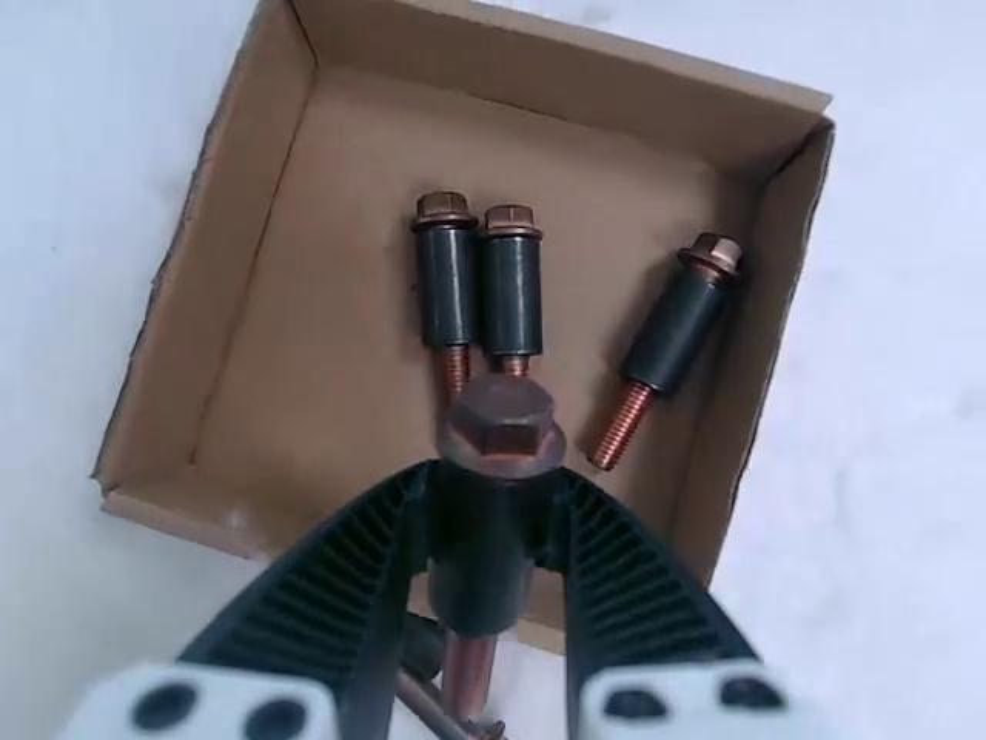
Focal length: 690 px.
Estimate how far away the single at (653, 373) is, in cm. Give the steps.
Physical size ≈ 7.6 cm
Opposite edges: (604, 471), (724, 236)
Size in the image = √((724 - 604)² + (471 - 236)²) = 264 px
Depth = focal length · physical size / size in the image = 690 · 7.6 / 264 = 19.9 cm
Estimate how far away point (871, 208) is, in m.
0.218
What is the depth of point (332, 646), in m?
0.084
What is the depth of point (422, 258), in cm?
20.6
